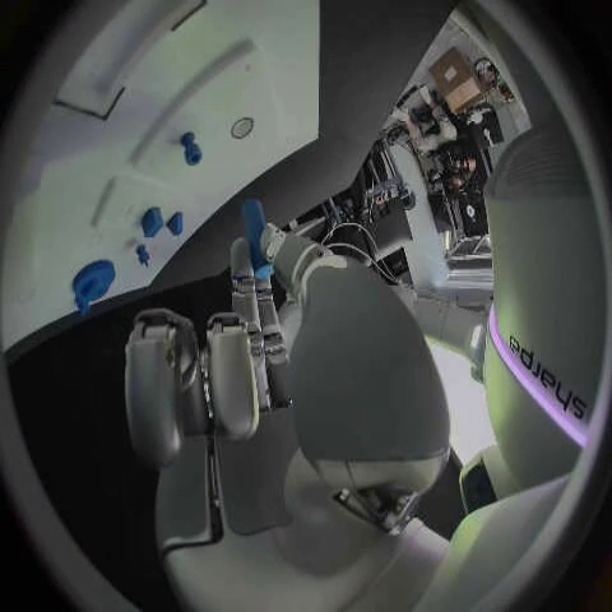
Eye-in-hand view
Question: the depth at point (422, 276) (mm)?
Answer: roughly 2703 mm

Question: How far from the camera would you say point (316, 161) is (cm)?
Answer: roughly 27.4 cm

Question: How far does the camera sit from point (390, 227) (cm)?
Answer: roughly 130.9 cm

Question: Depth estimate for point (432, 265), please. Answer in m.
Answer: roughly 2.613 m

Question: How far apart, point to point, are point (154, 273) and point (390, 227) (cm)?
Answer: roughly 156.5 cm

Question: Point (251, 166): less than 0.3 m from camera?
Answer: yes

